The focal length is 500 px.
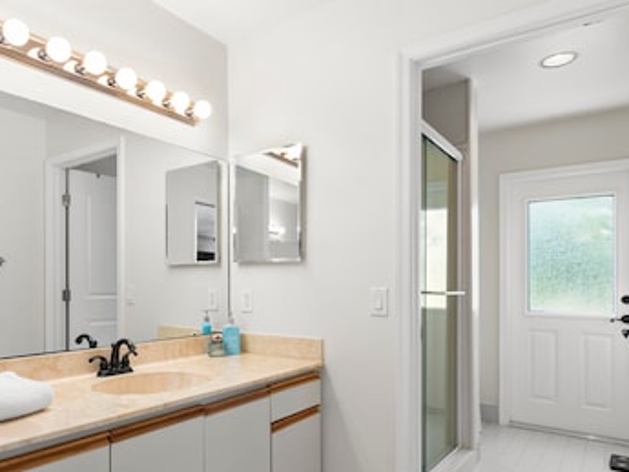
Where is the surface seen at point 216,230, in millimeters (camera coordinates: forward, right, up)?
(2557, -527, 25)

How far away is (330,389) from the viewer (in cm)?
226

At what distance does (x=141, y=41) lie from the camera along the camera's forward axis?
7.21 ft

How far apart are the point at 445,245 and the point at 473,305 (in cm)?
50

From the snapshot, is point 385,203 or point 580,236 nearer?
point 385,203

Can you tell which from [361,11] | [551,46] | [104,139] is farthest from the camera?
[551,46]

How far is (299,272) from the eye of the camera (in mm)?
2382

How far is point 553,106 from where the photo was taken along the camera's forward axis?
12.7 ft

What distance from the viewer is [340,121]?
7.68 feet

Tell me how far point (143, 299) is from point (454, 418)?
2137mm

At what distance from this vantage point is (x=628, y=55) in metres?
3.12

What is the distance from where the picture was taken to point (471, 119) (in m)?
3.29

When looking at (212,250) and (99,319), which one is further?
(212,250)

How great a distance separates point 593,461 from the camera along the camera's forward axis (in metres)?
3.41

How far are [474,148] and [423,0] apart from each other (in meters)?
1.34

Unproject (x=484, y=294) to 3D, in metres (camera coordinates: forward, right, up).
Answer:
(4.35, 1.32, -0.49)

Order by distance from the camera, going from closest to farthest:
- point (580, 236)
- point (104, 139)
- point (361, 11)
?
point (104, 139)
point (361, 11)
point (580, 236)

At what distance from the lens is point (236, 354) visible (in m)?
2.41

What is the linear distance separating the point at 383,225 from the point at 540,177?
97.2 inches

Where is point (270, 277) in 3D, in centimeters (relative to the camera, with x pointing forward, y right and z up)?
(246, -23, -21)

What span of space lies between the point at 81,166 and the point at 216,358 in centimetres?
108

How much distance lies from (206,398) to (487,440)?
2881mm

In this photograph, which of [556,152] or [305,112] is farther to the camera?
[556,152]
